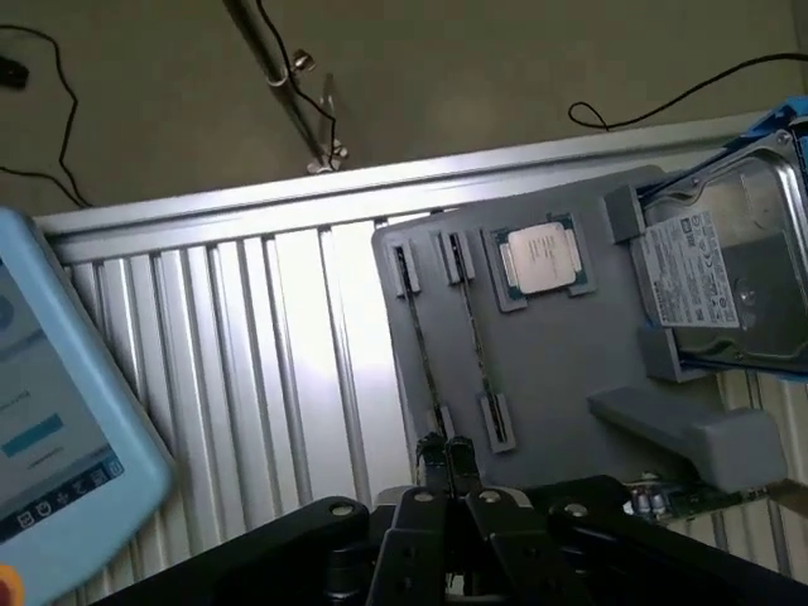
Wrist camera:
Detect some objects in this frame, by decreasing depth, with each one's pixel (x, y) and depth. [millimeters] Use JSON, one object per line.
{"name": "metal rod", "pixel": [294, 115], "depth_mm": 603}
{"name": "gray plastic tray", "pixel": [547, 354], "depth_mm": 329}
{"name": "CPU processor", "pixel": [546, 255], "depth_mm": 319}
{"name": "light blue tablet", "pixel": [82, 465], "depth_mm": 297}
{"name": "silver hard drive", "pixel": [720, 259], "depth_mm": 239}

